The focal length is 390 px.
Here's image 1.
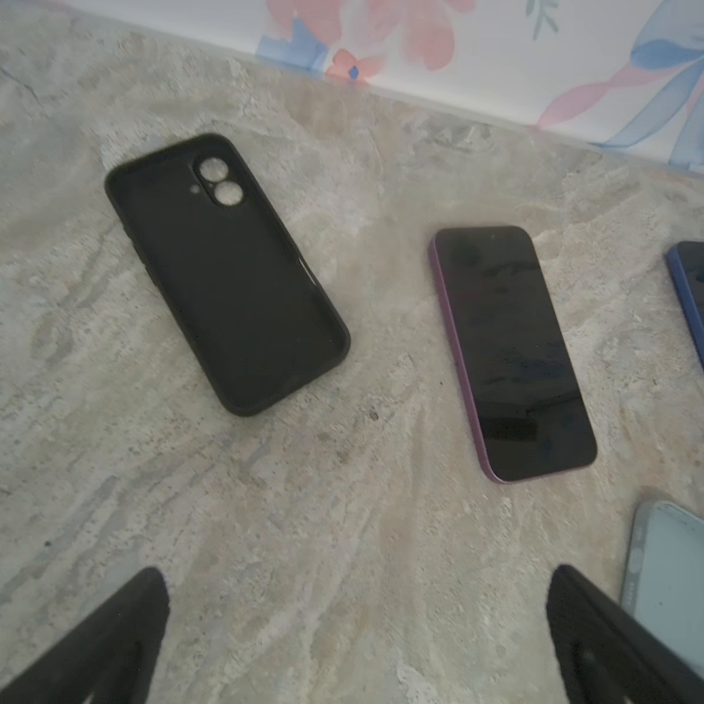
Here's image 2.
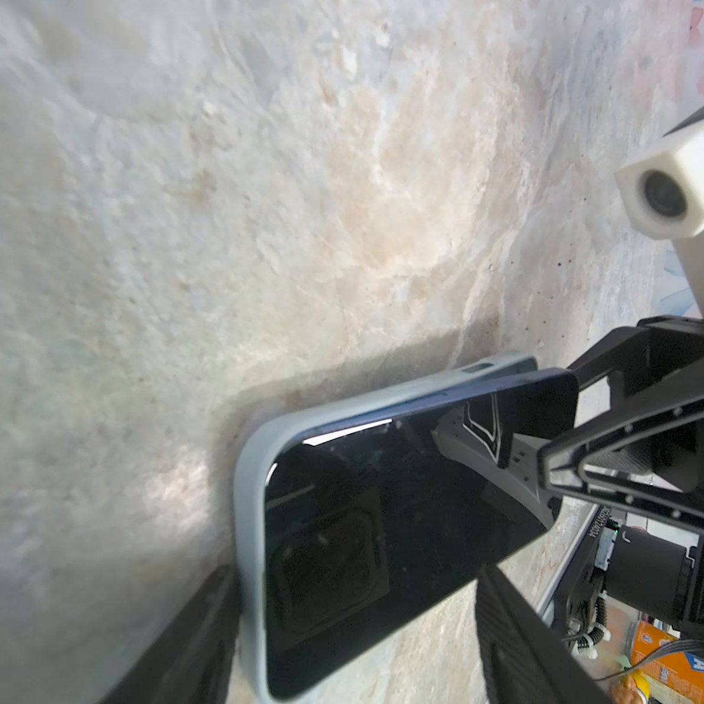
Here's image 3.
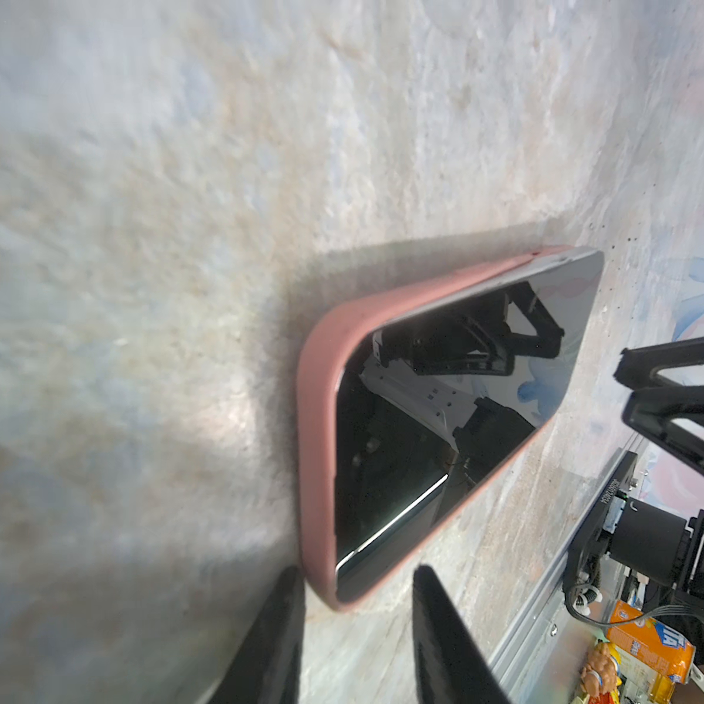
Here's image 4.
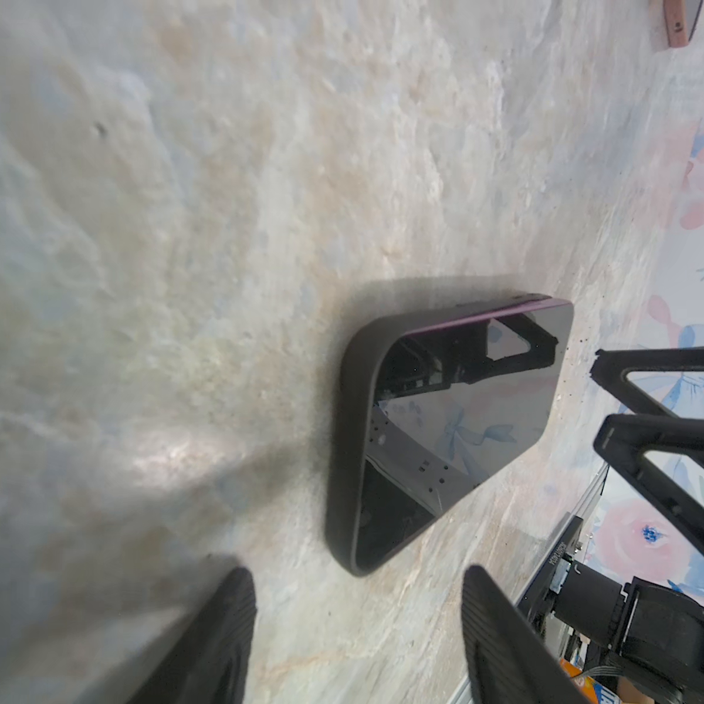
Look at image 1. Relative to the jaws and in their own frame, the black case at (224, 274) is 0.069 meters left, 0.031 meters up and 0.150 meters forward.
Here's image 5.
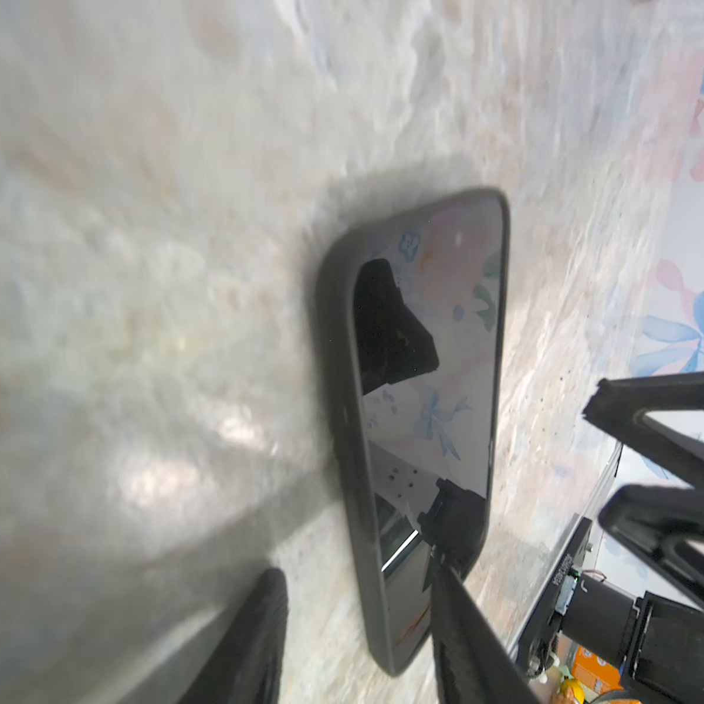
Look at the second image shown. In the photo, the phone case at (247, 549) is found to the left of the gripper.
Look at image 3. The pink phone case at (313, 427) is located 0.044 meters from the end effector's fingertips.
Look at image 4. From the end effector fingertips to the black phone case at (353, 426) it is 0.036 meters.
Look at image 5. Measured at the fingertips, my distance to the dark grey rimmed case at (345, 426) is 0.036 meters.
